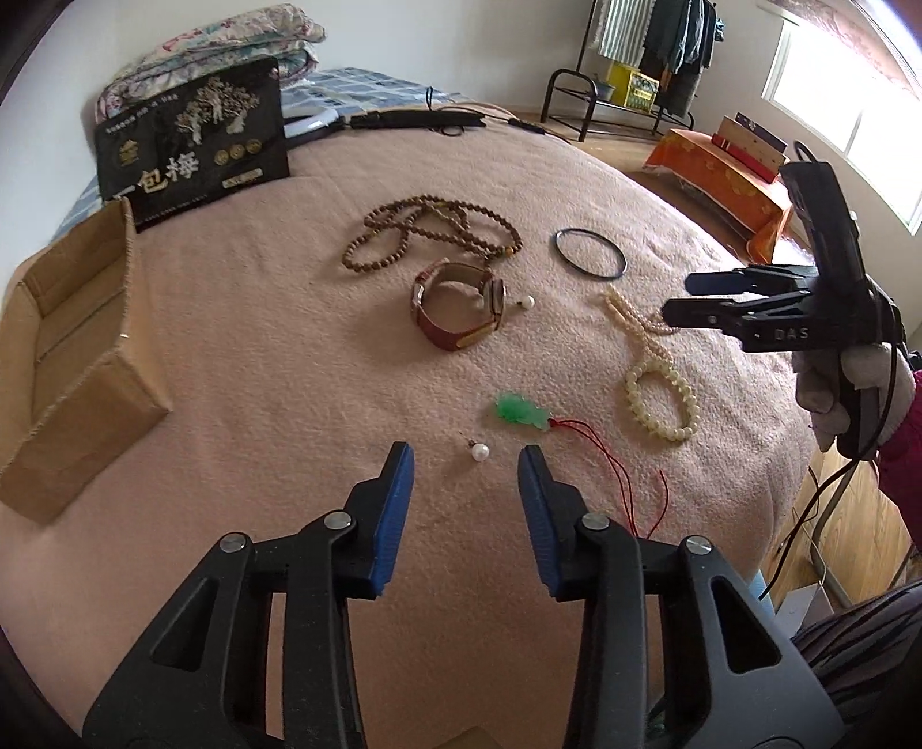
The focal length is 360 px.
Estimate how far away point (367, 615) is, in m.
0.122
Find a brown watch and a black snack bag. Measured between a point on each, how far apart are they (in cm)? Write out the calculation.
Brown watch: at (446, 271), depth ≈ 22.8 cm
Black snack bag: at (206, 139), depth ≈ 24.9 cm
Offset across the image ≈ 32.1 cm
Depth offset = 24.9 - 22.8 = 2.1 cm
Straight-line distance = sqrt(offset across the image^2 + depth offset^2) = sqrt(32.1^2 + 2.1^2) = 32.2 cm
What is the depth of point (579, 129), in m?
1.597
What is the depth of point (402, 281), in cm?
23.9
